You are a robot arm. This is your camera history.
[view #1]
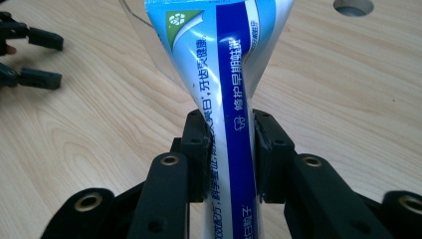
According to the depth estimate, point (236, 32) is 80 mm from the camera.
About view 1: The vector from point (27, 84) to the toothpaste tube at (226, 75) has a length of 289 mm.
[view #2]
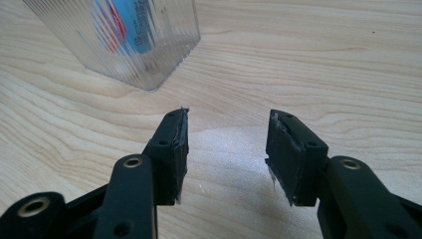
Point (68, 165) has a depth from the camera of 154 mm.
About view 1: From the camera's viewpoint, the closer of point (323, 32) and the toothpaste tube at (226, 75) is the toothpaste tube at (226, 75).
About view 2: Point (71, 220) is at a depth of 61 mm.
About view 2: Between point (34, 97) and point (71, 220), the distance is 201 mm.
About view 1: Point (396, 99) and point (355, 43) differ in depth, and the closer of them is point (396, 99).
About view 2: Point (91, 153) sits 156 mm from the camera.
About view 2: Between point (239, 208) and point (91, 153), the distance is 112 mm.
